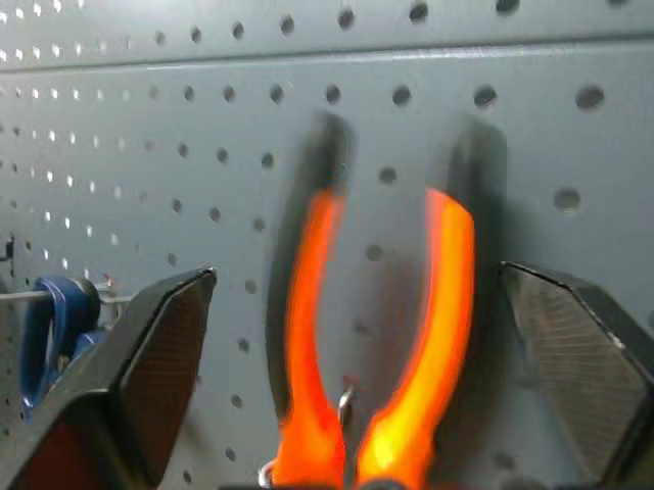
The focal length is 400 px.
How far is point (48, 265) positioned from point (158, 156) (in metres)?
0.12

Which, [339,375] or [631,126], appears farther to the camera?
[339,375]

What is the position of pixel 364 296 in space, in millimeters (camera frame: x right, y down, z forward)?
(14, 17, 130)

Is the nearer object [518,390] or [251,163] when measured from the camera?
[518,390]

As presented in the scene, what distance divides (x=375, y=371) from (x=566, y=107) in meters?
0.09

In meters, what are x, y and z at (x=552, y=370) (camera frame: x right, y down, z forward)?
(0.047, 0.025, 0.081)

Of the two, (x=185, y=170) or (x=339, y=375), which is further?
(x=185, y=170)

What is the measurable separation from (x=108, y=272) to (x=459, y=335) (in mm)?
179

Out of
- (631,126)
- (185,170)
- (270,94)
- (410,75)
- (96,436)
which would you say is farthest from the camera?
(185,170)

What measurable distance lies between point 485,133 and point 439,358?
6.2 centimetres

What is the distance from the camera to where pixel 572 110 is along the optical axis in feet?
0.33

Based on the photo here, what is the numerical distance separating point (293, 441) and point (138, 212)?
0.14 metres

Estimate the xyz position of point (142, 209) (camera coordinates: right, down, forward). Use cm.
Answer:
(-8.5, -1.7, 19.0)

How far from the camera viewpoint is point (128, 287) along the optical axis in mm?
198

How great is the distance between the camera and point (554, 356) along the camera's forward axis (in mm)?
80

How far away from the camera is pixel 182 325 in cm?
8.1

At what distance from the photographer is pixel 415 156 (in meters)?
0.12

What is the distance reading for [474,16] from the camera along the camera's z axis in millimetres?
111

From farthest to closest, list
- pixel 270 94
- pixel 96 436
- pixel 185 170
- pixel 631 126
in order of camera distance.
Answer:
pixel 185 170 → pixel 270 94 → pixel 631 126 → pixel 96 436

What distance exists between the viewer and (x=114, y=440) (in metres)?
0.06

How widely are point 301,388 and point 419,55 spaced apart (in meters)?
0.10

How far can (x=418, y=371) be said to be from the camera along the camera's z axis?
10.4cm

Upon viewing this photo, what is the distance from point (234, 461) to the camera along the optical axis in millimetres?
164
